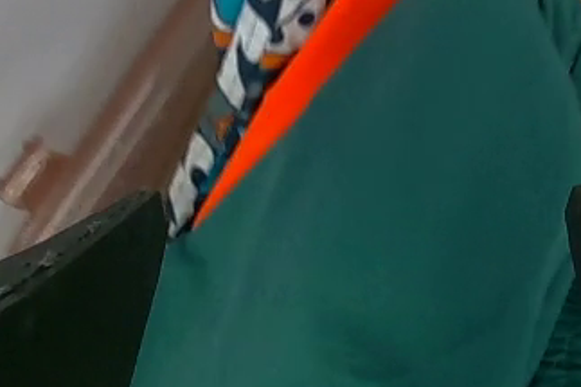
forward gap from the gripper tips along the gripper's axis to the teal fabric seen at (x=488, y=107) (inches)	4
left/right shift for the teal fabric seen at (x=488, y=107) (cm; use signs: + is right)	5
